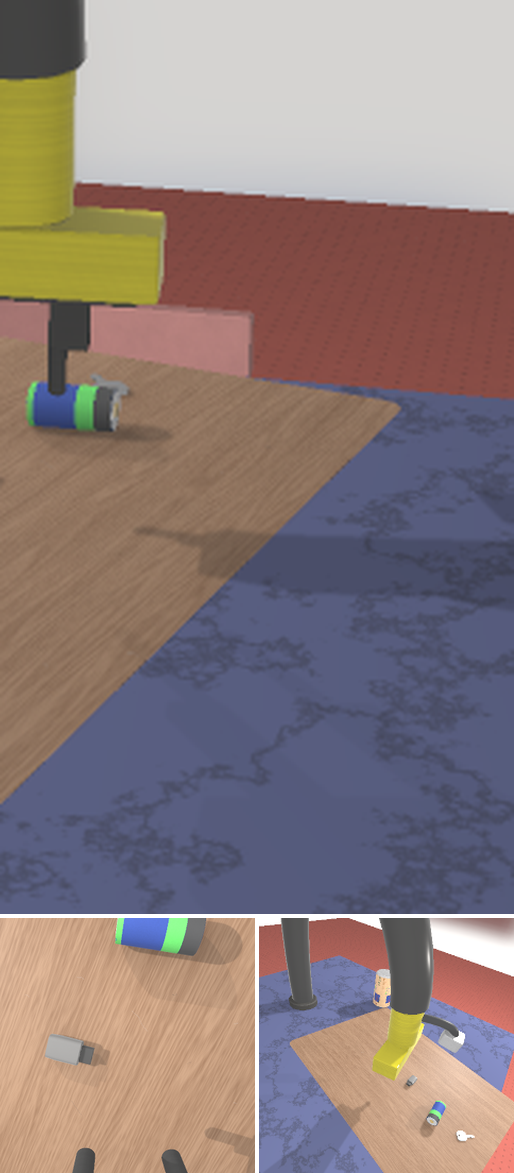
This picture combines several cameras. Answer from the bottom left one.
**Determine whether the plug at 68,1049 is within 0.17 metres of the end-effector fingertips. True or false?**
True.

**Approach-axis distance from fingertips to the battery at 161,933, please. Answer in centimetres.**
4.4 centimetres.

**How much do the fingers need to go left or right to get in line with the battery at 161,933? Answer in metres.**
0.021 metres to the right.

